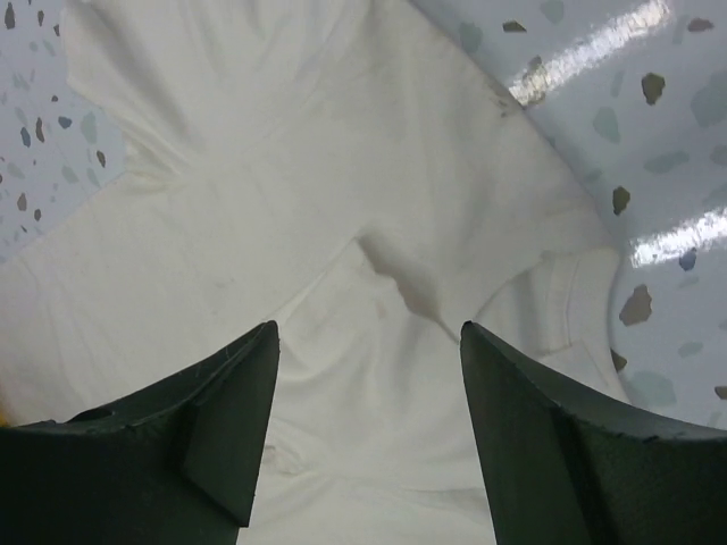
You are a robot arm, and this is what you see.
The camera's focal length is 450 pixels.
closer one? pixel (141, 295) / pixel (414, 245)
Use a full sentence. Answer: Depth-wise, of pixel (141, 295) and pixel (414, 245), the nearer is pixel (414, 245).
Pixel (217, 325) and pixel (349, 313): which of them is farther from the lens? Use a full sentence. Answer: In this photo, of pixel (217, 325) and pixel (349, 313), the more distant one is pixel (217, 325).
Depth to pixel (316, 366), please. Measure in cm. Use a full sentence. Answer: The scene depth at pixel (316, 366) is 31.9 cm.
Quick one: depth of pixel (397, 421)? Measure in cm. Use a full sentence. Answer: The distance between the camera and pixel (397, 421) comes out to 30.5 cm.
